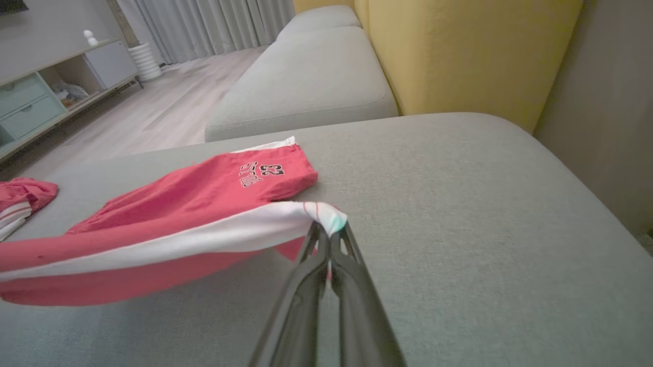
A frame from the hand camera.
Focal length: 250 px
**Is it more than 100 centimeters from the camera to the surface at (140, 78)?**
Yes

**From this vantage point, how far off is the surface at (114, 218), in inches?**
About 11.3 inches

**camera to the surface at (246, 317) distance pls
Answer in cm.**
About 24.4 centimeters

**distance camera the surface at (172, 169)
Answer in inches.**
About 17.8 inches

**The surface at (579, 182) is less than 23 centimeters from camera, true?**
No

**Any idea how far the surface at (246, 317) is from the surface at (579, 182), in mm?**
About 450 millimeters

